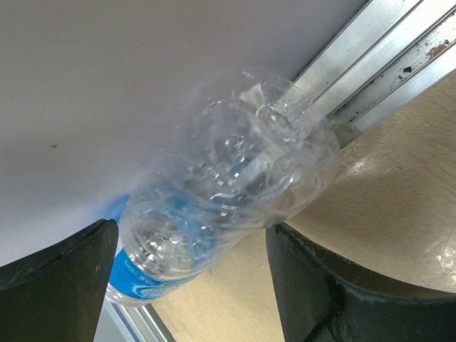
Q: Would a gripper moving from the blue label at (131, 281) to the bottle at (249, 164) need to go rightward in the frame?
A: Yes
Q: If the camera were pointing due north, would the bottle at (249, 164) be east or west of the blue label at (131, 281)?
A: East
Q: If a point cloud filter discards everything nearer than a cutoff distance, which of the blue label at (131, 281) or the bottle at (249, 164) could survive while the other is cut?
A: The blue label
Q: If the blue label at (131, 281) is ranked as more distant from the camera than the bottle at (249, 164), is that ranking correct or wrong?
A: Correct
